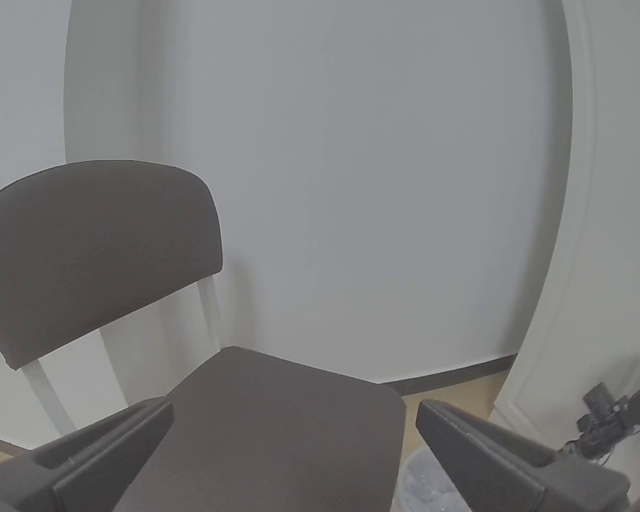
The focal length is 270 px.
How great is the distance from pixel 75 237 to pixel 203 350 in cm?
55.8

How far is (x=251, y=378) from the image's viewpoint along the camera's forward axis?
43.6 centimetres

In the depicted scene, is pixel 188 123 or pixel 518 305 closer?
pixel 188 123

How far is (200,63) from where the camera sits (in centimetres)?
49.8

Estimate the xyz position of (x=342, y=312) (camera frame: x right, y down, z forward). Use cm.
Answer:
(6.7, 16.2, 77.0)

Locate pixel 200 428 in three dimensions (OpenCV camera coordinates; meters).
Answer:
(-0.168, 0.249, 0.319)

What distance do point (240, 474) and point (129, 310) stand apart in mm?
259

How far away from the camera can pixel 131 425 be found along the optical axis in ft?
0.195

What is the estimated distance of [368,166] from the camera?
0.658 m

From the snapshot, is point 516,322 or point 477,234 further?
point 516,322

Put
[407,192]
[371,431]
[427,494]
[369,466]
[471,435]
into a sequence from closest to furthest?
[471,435] < [369,466] < [371,431] < [427,494] < [407,192]

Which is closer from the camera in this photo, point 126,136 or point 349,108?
point 126,136

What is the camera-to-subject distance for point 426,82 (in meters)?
0.617

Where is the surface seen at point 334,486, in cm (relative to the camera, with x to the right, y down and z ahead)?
(2.5, 27.5, 26.0)

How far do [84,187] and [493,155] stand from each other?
37.62 inches

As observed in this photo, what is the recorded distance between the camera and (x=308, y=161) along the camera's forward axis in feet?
2.043

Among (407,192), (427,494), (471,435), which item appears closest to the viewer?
(471,435)

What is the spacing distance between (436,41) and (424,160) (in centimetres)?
33.2

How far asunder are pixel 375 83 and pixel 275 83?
0.788 ft

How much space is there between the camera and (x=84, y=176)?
0.792 ft

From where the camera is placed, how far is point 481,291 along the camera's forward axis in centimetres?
87.1

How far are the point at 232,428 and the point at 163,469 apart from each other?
11.1 centimetres

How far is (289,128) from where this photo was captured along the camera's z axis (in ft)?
1.936
